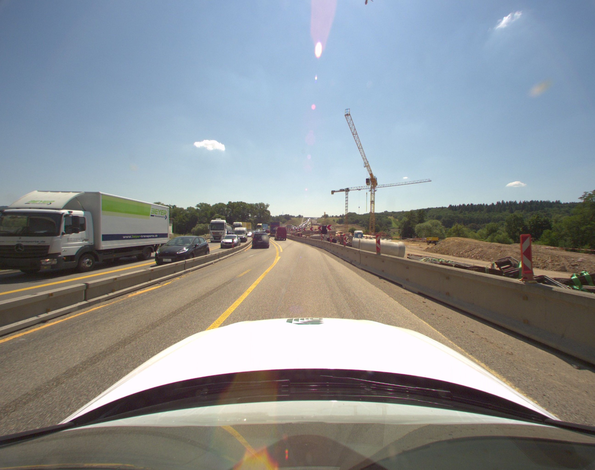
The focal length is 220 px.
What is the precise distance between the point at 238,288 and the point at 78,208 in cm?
939

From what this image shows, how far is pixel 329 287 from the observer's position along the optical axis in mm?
6432

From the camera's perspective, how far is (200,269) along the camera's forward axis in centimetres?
981

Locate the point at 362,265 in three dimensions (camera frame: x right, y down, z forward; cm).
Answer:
(262, 136, 959)

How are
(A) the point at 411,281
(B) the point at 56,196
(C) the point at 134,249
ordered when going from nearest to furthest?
(A) the point at 411,281
(B) the point at 56,196
(C) the point at 134,249

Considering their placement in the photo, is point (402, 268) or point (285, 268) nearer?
point (402, 268)

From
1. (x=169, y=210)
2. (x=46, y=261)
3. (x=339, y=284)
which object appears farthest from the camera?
(x=169, y=210)

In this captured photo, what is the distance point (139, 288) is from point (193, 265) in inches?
139

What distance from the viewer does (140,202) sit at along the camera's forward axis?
1263 cm

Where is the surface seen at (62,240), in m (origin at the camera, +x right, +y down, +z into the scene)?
(-9.11, 0.26, 8.49)

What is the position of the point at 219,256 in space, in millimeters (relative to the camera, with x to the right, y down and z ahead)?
(-4809, 1313, 13067)

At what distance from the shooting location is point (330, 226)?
2129 cm

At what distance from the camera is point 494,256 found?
18.0 m

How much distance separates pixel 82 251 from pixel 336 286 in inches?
408

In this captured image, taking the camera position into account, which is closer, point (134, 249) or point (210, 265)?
point (210, 265)

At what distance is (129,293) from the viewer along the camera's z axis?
225 inches

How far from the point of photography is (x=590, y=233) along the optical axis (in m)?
75.8

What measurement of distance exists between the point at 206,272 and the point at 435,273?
802 centimetres

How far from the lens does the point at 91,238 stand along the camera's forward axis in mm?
9561

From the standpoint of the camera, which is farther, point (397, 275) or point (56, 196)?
point (56, 196)

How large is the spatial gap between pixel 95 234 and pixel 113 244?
0.97m

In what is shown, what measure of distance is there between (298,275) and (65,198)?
34.3 ft

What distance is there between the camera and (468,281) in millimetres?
4264
